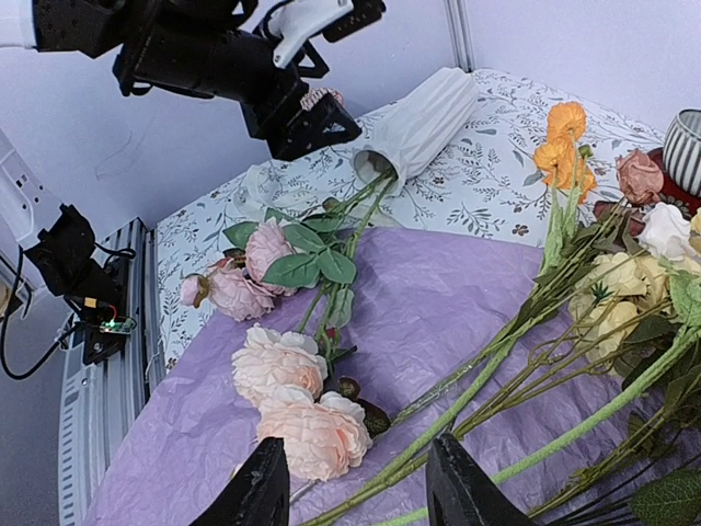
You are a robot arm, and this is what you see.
- Left of the end effector or right of it, where's the pink flower at (324, 433)?
(A) left
(B) right
- (A)
- Report the depth value at the pink flower at (324, 433).
(A) 20.4 centimetres
(B) 12.0 centimetres
- (A)
